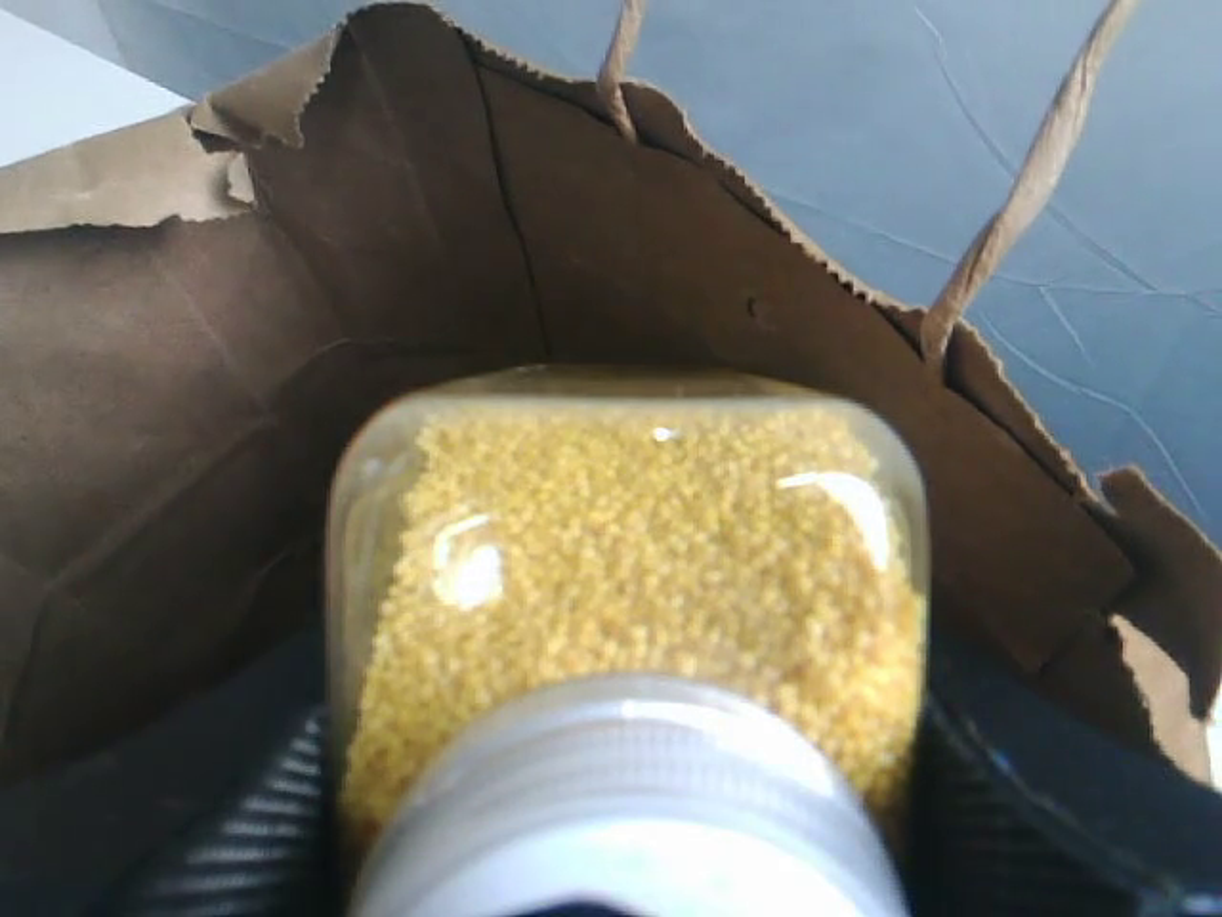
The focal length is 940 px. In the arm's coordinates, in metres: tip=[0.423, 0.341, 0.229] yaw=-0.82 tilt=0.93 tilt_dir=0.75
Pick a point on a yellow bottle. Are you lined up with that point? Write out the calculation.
Yellow bottle: pixel (631, 574)
Where the gripper would land if lowered straight down: (620, 684)
Offset right in the picture ~ -0.001 m
Offset up in the picture ~ -0.005 m, ignoring height (the point only appears above the landing spot because of the viewpoint)
Picture right, in the arm's axes = (cos(yaw), sin(yaw)) = (cos(-0.82), sin(-0.82)) = (0.682, -0.731)
Picture up, in the arm's axes = (-sin(yaw), cos(yaw)) = (0.731, 0.682)
Move = offset right * picture right + offset up * picture up = -0.001 * (0.682, -0.731) + (-0.005) * (0.731, 0.682) = (-0.004, -0.003) m
Goal = tip + move = (0.423, 0.341) + (-0.004, -0.003) = (0.419, 0.338) m
Distance to move = sqrt((-0.004)**2 + (-0.003)**2) = 0.005 m
Lined up (within 0.02 m)? 0.005 < 0.02, so yes
